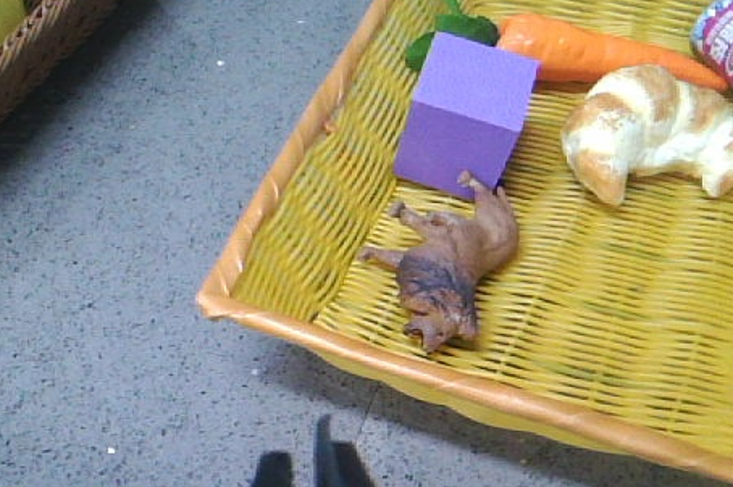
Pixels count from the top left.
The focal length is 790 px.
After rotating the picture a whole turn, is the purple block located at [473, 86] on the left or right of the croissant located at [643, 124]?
left

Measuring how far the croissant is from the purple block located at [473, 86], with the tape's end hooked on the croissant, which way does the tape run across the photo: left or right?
left

